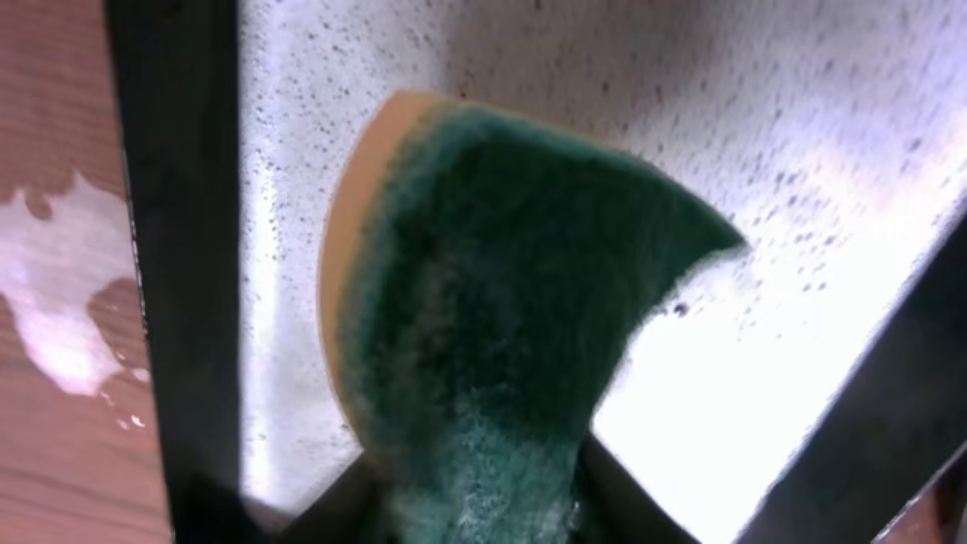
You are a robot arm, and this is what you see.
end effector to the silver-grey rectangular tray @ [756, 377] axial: 0.043 m
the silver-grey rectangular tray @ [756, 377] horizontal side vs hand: right
